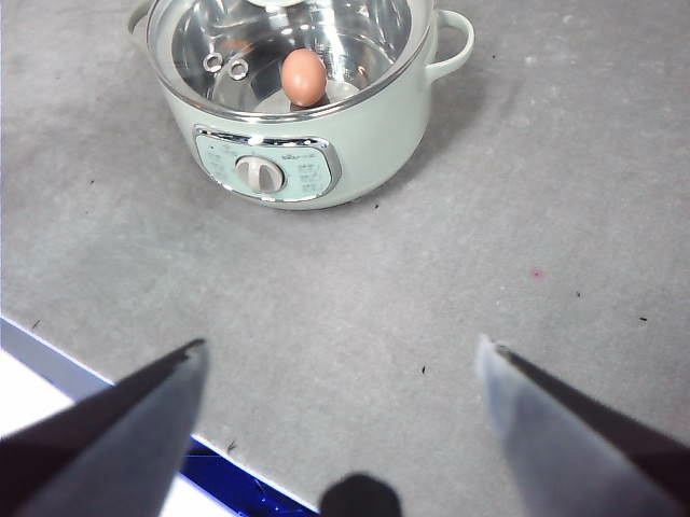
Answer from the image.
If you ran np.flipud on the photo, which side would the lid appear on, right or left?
left
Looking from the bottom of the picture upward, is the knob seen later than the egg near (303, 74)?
no
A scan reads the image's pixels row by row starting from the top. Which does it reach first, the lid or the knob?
the lid
